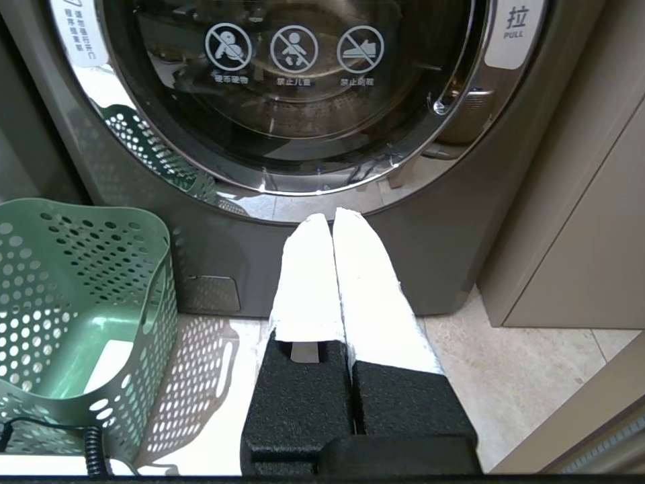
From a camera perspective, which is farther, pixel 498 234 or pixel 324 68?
pixel 498 234

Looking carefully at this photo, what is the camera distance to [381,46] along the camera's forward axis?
488 millimetres

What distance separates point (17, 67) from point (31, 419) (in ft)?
1.477

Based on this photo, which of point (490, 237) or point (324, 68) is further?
point (490, 237)

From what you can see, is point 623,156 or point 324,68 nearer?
point 324,68

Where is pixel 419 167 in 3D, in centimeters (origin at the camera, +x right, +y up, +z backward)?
(12.8, 10.0, -59.0)

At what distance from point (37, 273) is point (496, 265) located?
82.9 centimetres

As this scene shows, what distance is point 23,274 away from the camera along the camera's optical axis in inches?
27.76

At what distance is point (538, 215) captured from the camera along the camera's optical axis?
0.705 m

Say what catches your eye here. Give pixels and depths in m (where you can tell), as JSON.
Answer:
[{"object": "black coiled cable", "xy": [92, 446]}, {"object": "beige cabinet", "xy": [623, 202], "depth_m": 0.646}]

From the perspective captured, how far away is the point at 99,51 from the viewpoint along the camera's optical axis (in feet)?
1.531

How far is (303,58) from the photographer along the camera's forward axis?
1.605 feet

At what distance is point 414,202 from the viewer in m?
0.651

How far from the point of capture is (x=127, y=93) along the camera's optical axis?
503 mm

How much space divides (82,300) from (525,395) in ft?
2.789

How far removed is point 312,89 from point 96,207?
1.250ft

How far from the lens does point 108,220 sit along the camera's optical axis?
668mm

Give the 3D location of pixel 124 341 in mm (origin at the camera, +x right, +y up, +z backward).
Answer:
(-385, -192, -827)
